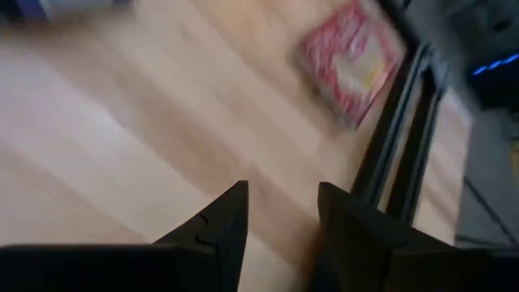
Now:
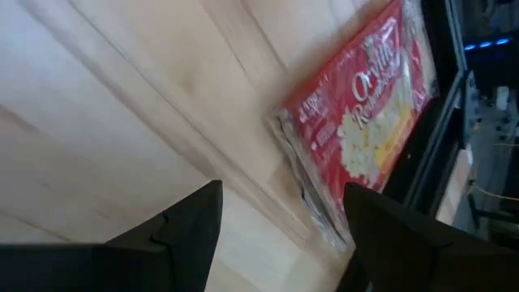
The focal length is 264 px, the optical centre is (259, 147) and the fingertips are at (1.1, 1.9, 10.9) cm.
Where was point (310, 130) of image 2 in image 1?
[317, 60]
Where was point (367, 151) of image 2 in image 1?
[354, 78]
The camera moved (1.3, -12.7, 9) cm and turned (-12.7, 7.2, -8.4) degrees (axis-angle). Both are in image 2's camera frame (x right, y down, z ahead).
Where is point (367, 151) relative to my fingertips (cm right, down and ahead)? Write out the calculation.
In image 1: (354, 78)
Lens distortion: small
Without the rotation = (354, 78) rotated by (12.7, -7.2, 8.4) degrees = (338, 28)
Parallax in y = 28 - 151 = -123 px
Pixels from centre = 28 - 147 = -119 px
Depth = (focal length × move down - pixels from centre × move ahead) / parallax = (264 × (-12.7) - (-119) × 9) / (-123) = (-3352.8 - (-1071)) / (-123) = -2281.8 / (-123) = 18.6 cm
Right of the camera = (x - centre x) × depth / focal length = (367 - 259) × 18.6 / 264 = 7.6 cm
Down from the camera = (y - centre y) × depth / focal length = (151 - 147) × 18.6 / 264 = 0.3 cm
From the fingertips = (right, down, depth) - fingertips = (7.6, 0.3, 18.6) - (1.1, 1.9, 10.9) = (6.5, -1.6, 7.7) cm
Would closing now pinch that exact spot? no
